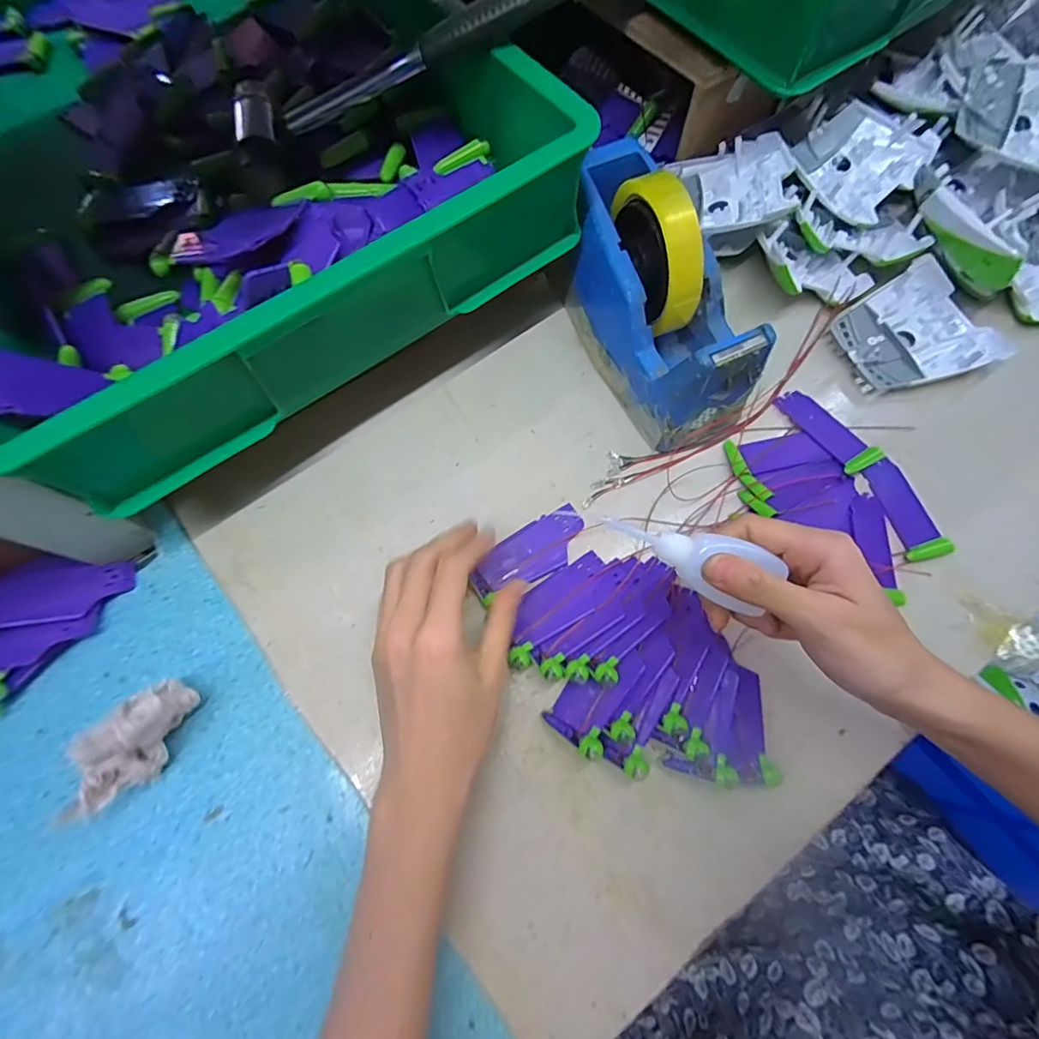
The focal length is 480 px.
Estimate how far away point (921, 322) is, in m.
0.375
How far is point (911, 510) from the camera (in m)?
0.346
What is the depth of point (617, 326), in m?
0.302
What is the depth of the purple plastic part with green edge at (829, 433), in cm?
36.9
